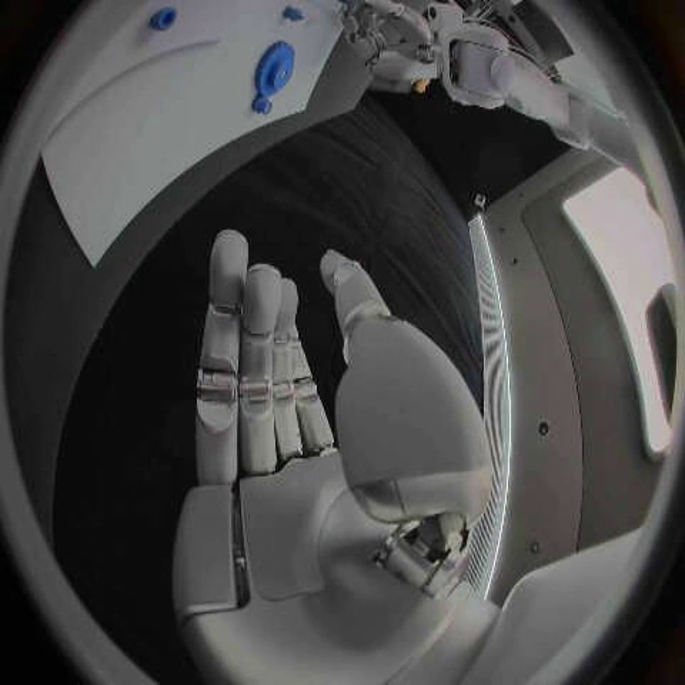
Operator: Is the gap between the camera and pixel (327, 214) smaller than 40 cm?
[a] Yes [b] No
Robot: [b] No
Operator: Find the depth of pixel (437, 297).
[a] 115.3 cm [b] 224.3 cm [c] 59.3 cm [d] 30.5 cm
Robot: [a] 115.3 cm
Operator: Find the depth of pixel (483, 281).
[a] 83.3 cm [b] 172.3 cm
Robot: [b] 172.3 cm
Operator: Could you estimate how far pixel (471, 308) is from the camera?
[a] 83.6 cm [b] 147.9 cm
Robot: [b] 147.9 cm
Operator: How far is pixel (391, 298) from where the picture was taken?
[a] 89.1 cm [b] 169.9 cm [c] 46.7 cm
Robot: [a] 89.1 cm
